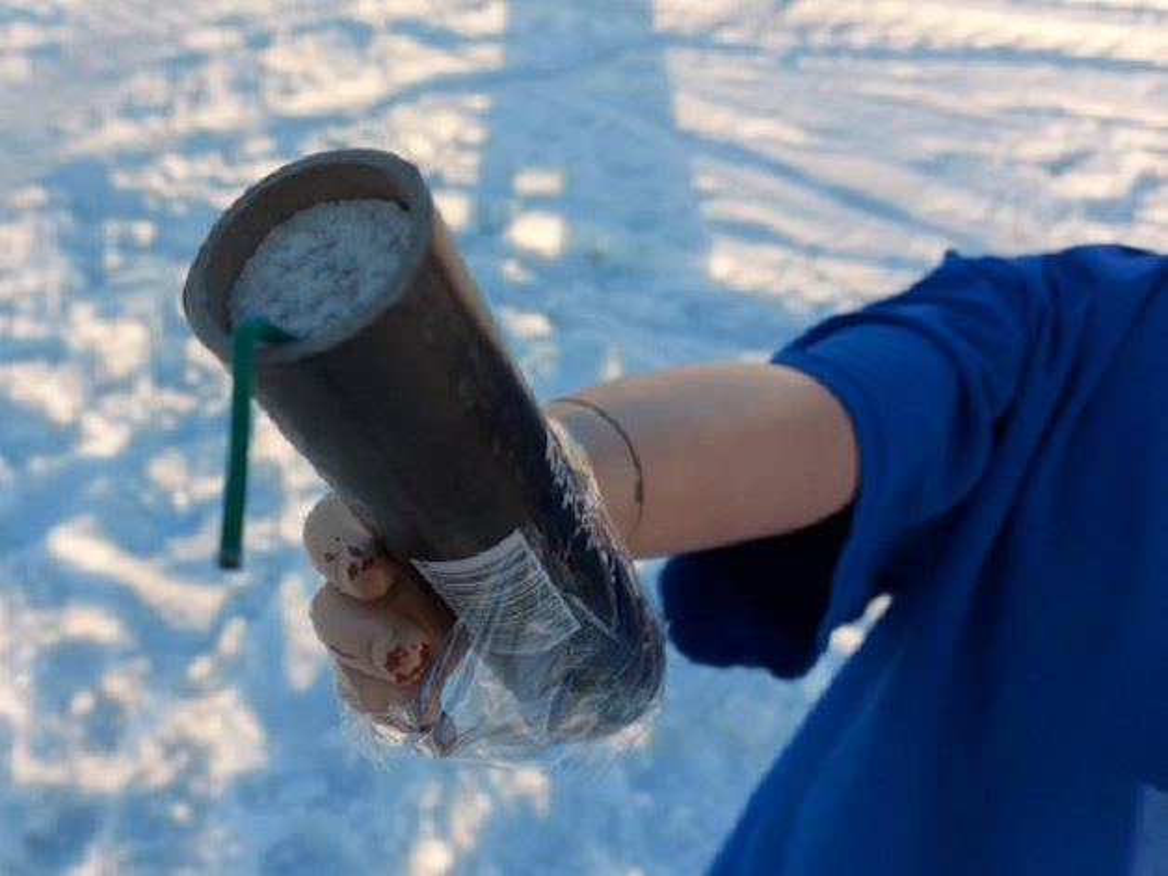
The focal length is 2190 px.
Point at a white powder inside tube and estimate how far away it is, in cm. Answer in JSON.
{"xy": [320, 265], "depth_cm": 48.2}
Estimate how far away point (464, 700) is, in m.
0.599
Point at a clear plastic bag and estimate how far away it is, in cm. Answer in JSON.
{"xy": [530, 642], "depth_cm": 57.4}
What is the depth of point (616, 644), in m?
0.605
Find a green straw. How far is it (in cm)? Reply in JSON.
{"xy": [242, 430], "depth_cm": 47.7}
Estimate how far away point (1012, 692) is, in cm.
71.3
